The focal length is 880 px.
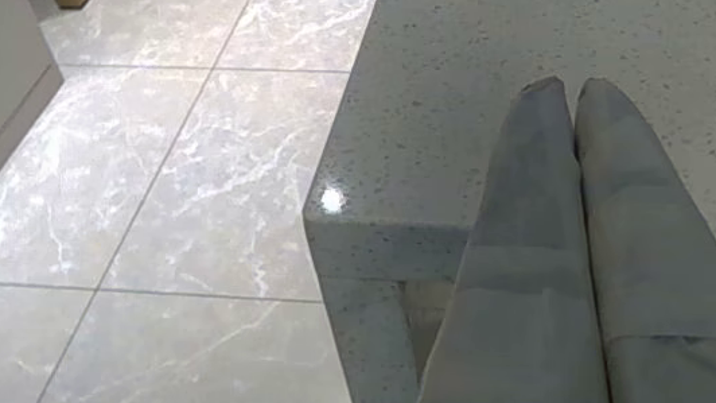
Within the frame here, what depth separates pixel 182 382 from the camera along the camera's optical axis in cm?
122.6

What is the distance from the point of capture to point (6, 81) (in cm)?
161.8

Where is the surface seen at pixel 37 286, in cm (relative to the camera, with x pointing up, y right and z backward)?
(-12.4, -46.8, -138.2)

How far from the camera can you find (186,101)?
170.9 cm

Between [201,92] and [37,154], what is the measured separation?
30.7 centimetres

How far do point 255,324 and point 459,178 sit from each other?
3.067 feet

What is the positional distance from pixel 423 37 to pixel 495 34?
39mm

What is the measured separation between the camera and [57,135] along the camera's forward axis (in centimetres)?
167.2

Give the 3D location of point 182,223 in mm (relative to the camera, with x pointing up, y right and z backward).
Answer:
(-33, -274, -1455)

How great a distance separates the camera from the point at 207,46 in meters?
1.850

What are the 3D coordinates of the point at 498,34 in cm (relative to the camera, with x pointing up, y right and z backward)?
(9.0, 7.6, -45.9)

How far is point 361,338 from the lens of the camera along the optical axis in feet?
1.413

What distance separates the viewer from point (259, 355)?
1.240 meters

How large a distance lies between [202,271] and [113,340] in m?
0.157

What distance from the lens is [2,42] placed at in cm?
160.7

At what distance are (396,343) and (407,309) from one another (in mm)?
24

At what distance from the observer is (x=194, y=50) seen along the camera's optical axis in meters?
1.847
